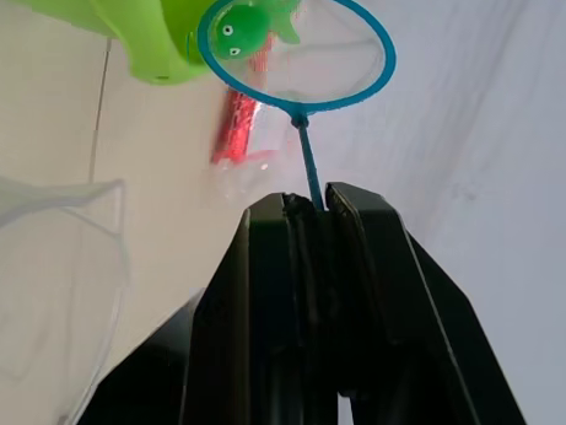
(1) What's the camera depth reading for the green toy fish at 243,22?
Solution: 0.177 meters
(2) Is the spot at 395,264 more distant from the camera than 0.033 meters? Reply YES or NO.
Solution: YES
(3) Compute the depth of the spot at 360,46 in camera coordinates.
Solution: 0.204 meters
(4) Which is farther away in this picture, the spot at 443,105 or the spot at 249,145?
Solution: The spot at 443,105
